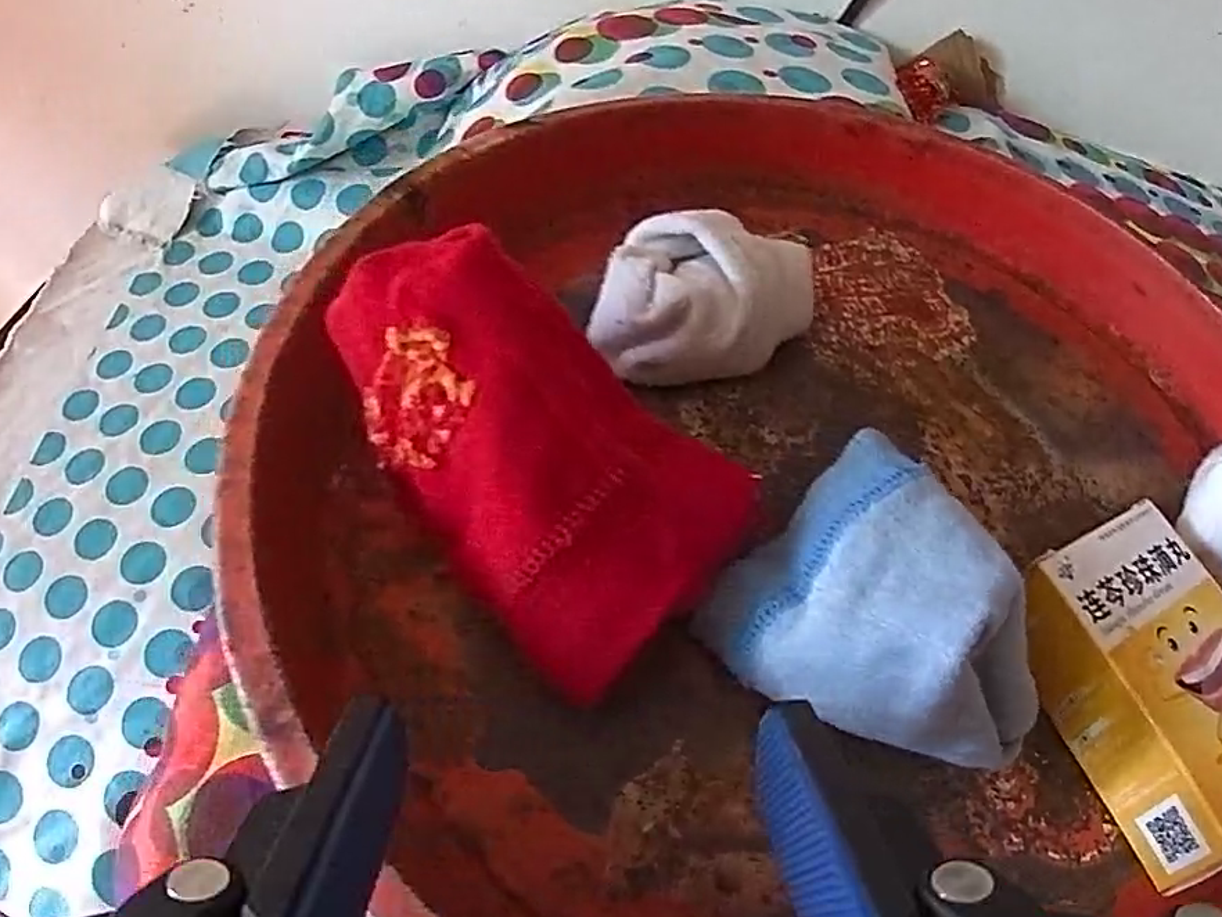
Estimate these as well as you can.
Q1. Turn the image a quarter turn counterclockwise. Which of the grey rolled sock near column 697, row 294 or the red sock near column 524, row 460 would then be further left?
A1. The grey rolled sock

Q2. Which way should the camera pan to bring the light blue sock near column 870, row 612 to the centre of the view, right or left?
A2. Right

Q3. Pushing the red sock near column 524, row 460 in a straight line until it touches the light blue sock near column 870, row 612: which way does the red sock near column 524, row 460 travel in the camera's view, left or right?
A3. Right

